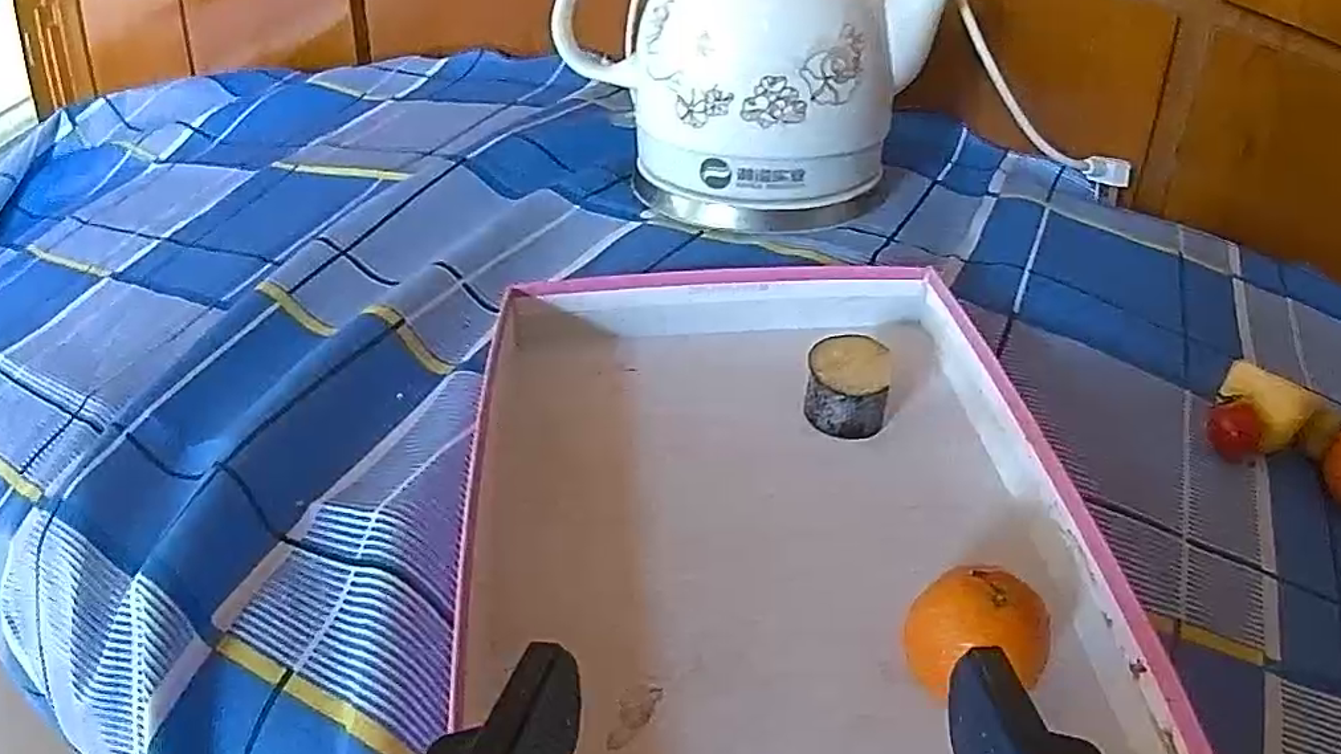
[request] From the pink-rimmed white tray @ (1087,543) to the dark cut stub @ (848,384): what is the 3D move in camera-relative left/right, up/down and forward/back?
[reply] left by 7.0 cm, up by 5.3 cm and forward by 5.7 cm
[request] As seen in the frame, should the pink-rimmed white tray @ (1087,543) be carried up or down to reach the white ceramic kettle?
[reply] up
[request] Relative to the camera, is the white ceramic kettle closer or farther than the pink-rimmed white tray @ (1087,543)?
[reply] farther
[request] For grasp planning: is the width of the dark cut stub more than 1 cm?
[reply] yes
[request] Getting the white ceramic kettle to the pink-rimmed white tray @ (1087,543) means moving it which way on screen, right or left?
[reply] right
